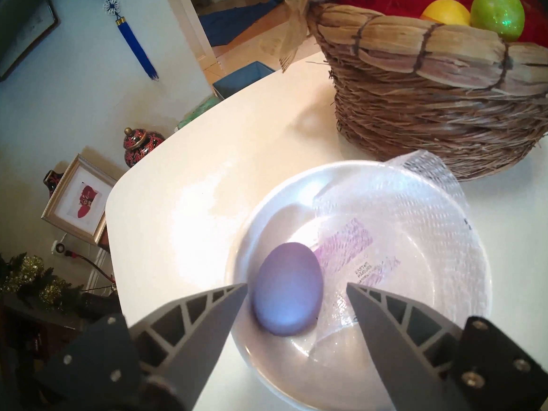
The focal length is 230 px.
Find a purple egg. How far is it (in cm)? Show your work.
Pixel: (295, 271)
Endpoints: (282, 335), (294, 242)
Apparent size = √((294 − 282)² + (335 − 242)²) = 94 px
Physical size ≈ 5.2 cm
Distance = focal length × physical size / apparent size = 230 × 5.2 / 94 = 12.7 cm
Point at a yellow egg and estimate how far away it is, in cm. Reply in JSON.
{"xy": [432, 14], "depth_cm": 11.1}
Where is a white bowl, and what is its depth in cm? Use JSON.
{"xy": [341, 388], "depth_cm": 10.4}
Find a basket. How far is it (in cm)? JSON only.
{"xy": [465, 95], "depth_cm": 10.8}
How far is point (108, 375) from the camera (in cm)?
4.6
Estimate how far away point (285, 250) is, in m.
0.14
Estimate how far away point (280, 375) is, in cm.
10.5
